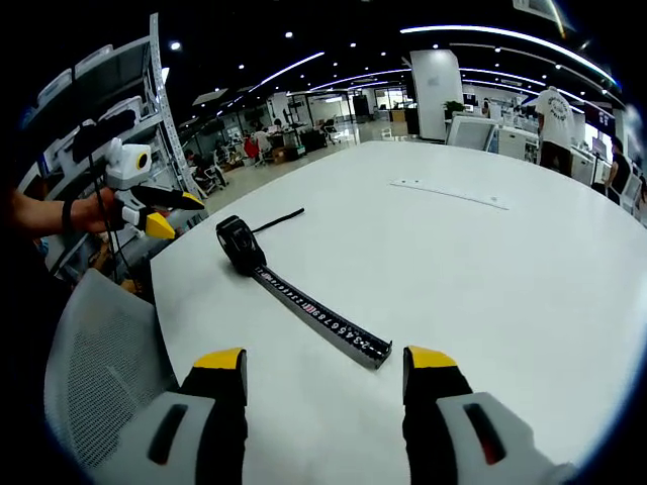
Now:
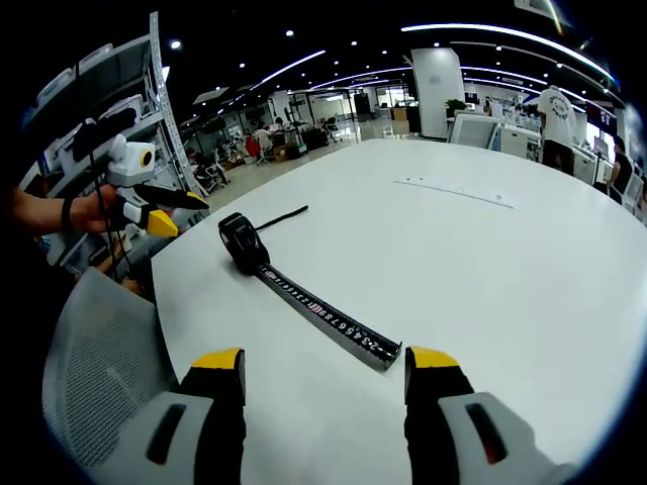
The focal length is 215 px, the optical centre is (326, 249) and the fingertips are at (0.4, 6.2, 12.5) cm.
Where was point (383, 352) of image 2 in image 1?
[374, 351]
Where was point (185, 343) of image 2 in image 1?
[184, 343]
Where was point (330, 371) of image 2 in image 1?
[323, 369]
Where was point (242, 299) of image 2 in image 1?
[239, 300]
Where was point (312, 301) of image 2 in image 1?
[306, 302]
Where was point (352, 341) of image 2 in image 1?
[344, 340]
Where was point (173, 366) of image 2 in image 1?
[172, 367]
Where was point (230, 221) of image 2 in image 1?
[228, 224]
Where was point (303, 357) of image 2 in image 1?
[297, 356]
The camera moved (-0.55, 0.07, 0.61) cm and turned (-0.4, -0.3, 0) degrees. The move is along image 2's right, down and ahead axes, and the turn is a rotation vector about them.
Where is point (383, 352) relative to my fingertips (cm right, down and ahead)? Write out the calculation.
In image 1: (374, 351)
Lens distortion: too large to triangulate
Depth by eye ≈ 17.2 cm
Right of the camera ≈ 5.1 cm
Down from the camera ≈ 9.2 cm
From the fingertips = (right, down, depth) - fingertips = (5.1, 9.2, 17.2) - (0.4, 6.2, 12.5) = (4.7, 3.0, 4.7) cm
Would closing now pinch that exact spot? no
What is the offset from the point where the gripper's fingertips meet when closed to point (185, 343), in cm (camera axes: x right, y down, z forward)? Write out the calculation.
In image 1: (184, 343)
Lens distortion: too large to triangulate
Depth by eye ≈ 23.0 cm
Right of the camera ≈ -19.6 cm
Down from the camera ≈ 12.9 cm
From the fingertips = (right, down, depth) - fingertips = (-19.6, 12.9, 23.0) - (0.4, 6.2, 12.5) = (-20.0, 6.7, 10.5) cm
Would closing now pinch that exact spot? no
